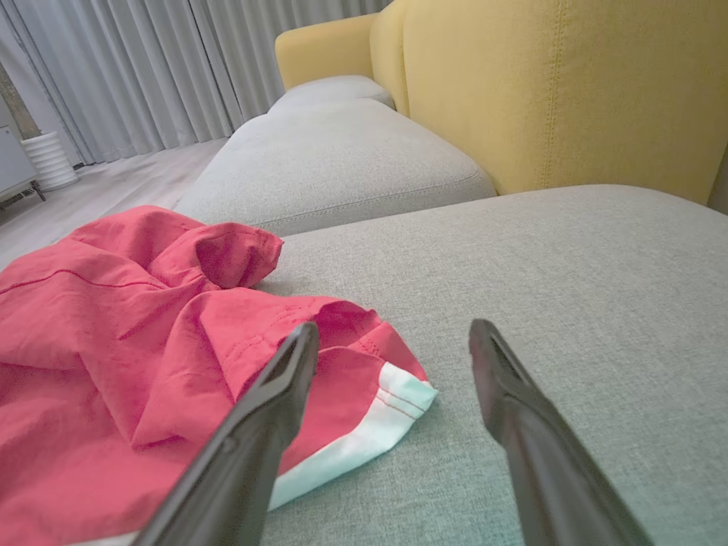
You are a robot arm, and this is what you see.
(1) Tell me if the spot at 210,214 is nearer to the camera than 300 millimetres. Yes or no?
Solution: no
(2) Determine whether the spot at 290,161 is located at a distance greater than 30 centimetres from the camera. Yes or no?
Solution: yes
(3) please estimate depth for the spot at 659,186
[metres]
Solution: 0.519 metres
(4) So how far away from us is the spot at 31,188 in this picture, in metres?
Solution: 2.774 metres
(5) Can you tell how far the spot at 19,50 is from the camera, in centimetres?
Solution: 299.3 centimetres
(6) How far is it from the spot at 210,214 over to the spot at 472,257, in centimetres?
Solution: 44.4 centimetres
